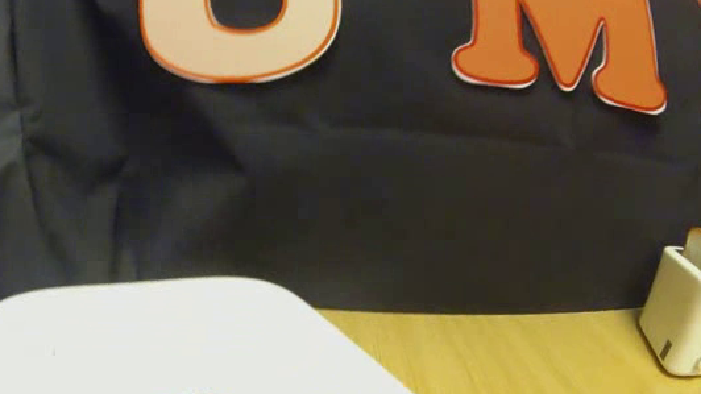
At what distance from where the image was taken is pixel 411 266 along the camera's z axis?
26.30 inches

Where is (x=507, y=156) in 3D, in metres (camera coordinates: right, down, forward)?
(0.237, -0.067, 0.591)

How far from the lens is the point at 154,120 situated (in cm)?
63.2

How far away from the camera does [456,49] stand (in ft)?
1.77

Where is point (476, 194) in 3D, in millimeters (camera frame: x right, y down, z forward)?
(192, -6, 617)

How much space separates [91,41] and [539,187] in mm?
791

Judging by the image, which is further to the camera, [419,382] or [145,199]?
[145,199]

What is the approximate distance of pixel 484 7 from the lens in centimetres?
51.5

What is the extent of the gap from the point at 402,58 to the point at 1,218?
0.70 m

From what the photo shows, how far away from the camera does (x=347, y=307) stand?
27.79 inches

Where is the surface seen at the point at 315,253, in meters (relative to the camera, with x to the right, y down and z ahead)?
(-0.054, 0.102, 0.670)

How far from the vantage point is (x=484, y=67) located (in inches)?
21.35

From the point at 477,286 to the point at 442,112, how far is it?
12.51 inches

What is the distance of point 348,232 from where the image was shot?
2.135 feet

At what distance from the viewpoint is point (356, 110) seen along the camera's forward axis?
0.58 metres

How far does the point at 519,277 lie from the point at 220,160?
532 millimetres

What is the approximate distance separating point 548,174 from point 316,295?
0.44m

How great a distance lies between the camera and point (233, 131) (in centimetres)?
59.9

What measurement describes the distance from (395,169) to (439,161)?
65mm
